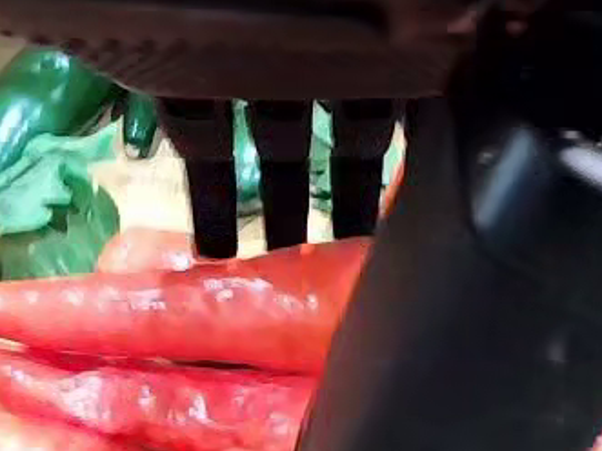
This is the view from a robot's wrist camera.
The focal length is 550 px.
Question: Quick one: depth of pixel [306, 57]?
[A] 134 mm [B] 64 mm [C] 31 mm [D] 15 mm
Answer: [B]

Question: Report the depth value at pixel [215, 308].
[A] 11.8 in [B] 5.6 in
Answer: [B]

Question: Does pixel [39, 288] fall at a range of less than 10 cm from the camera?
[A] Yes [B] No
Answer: [B]

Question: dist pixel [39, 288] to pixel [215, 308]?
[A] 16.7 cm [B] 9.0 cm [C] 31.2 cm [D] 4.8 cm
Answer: [D]

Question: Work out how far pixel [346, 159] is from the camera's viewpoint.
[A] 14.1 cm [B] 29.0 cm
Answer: [A]

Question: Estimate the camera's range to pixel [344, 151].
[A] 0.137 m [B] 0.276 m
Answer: [A]

